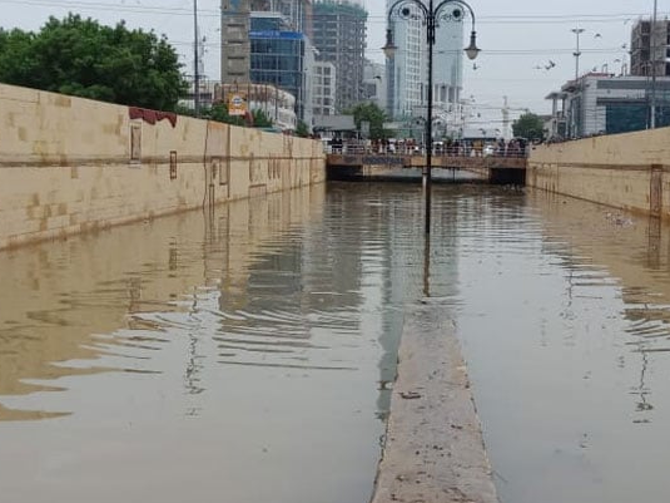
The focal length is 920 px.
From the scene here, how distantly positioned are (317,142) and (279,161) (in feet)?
57.9

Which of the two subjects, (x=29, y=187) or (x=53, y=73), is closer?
(x=29, y=187)

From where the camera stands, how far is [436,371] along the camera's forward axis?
684 centimetres

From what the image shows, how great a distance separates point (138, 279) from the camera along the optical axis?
13056mm

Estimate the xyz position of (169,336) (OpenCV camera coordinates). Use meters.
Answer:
(-1.57, 0.81, 9.04)

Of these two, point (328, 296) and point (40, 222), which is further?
point (40, 222)

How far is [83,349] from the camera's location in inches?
333

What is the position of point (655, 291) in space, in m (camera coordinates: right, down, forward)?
(4.46, 0.56, 12.47)

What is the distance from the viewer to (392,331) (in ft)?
30.8

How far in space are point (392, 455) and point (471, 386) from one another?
90.3 inches

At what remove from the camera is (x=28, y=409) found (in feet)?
21.4

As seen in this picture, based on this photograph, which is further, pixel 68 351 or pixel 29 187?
pixel 29 187

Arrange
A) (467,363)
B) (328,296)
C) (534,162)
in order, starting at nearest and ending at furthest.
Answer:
(467,363), (328,296), (534,162)

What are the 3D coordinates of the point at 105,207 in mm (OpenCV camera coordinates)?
(-5024, -975, 20923)

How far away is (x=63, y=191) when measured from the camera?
18.5 m

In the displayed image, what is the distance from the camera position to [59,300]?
11034 millimetres

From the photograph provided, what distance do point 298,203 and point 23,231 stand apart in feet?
63.1

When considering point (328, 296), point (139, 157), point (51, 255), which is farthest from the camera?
point (139, 157)

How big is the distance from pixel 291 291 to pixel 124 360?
14.2ft

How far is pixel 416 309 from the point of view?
10613mm

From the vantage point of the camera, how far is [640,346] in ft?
28.7

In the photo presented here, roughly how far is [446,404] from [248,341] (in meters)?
3.28

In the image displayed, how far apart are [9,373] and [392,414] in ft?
11.2
